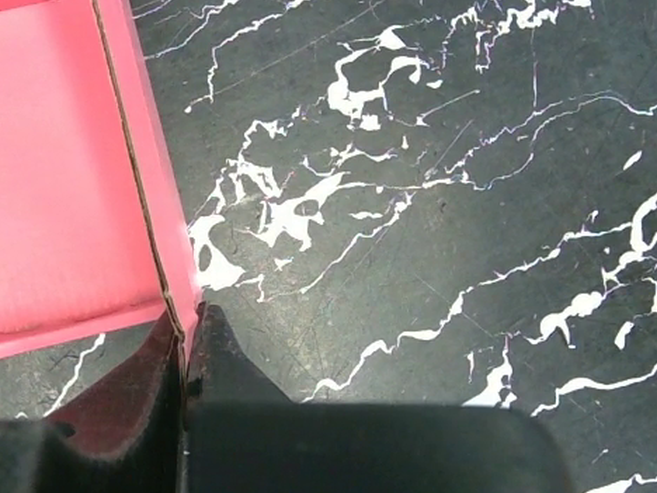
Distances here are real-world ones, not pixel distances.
[request] Please estimate how far the spot at pixel column 522, row 4 lies from the spot at pixel column 535, row 186. Reply in plain English.
[reply] Roughly 73 millimeters.
[request] Estimate the distance that separates the spot at pixel column 264, row 90 and the spot at pixel column 121, row 426. Reply in plain English.
[reply] The distance is about 180 millimeters.
[request] Guess how far the spot at pixel column 121, row 426 is from the lens. Reply in plain English.
[reply] The camera is 70 millimeters from the spot at pixel column 121, row 426.
